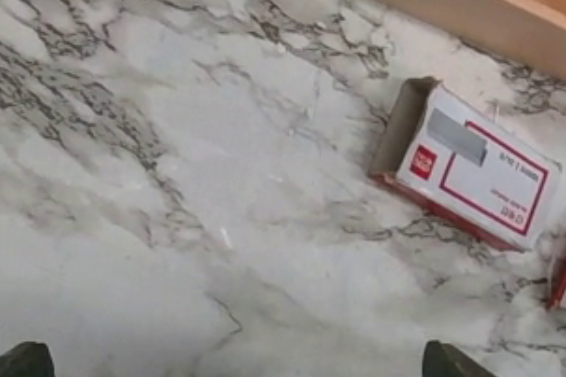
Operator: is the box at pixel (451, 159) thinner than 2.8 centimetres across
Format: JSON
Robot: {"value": false}
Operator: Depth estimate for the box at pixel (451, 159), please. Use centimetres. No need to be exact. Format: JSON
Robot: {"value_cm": 28}
